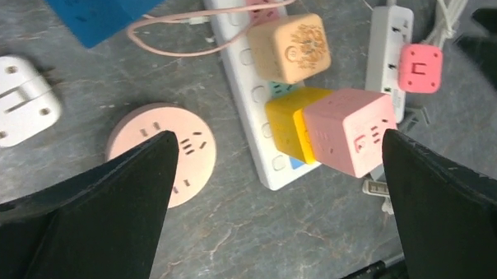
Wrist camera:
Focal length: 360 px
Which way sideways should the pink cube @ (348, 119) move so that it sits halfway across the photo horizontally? left
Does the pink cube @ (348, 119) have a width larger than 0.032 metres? Yes.
